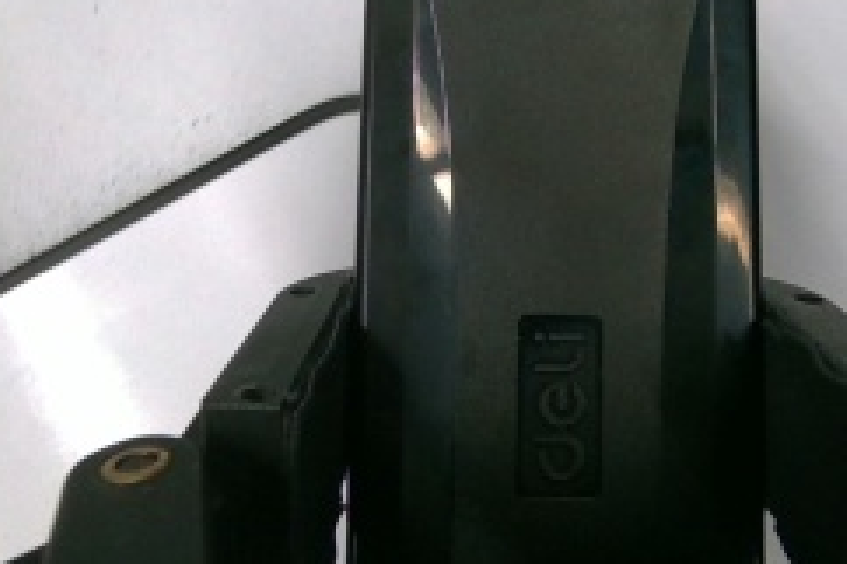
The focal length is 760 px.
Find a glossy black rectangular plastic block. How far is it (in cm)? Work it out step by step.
Location: (558, 411)
Endpoints: (362, 297), (754, 297)
Size in the image = 754 - 362 = 392 px
True size ≈ 4.2 cm
Distance from the camera = focal length · true size / size in the image = 760 · 4.2 / 392 = 8.1 cm
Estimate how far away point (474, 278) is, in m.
0.079
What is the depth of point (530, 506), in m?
0.076
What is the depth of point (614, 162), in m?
0.081
